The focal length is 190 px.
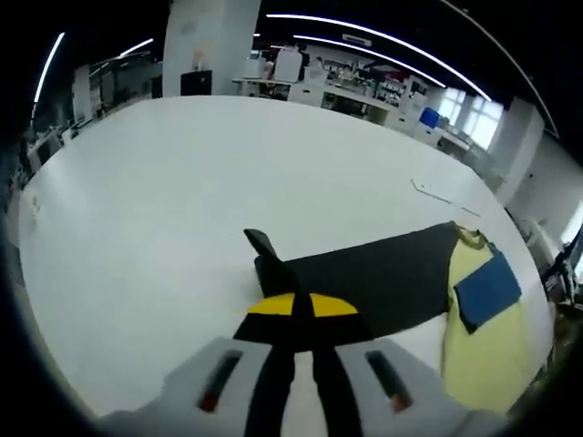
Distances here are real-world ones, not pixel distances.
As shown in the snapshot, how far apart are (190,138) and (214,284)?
0.432 meters

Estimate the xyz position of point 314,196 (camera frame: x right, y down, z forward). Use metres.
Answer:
(0.025, -0.030, 0.320)

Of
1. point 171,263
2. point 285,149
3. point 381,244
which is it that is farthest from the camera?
point 285,149

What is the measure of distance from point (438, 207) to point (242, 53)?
10.597ft

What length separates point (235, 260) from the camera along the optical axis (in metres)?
0.205

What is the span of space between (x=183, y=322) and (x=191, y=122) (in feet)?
2.090

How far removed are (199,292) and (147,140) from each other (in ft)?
1.724

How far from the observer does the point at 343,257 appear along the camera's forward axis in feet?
0.766

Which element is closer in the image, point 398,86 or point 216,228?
point 216,228

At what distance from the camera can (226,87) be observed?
2.080m

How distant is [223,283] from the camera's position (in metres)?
0.181

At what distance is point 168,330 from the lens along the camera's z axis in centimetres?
12.6

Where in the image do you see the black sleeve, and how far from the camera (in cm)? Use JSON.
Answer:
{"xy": [383, 278], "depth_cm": 21.6}

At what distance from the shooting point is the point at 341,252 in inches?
9.37

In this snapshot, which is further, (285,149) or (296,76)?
(296,76)

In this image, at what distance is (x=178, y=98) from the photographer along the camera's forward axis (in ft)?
2.790

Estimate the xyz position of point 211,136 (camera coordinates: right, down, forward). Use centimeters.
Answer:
(-24.2, -21.5, 45.8)

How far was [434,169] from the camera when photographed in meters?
0.564
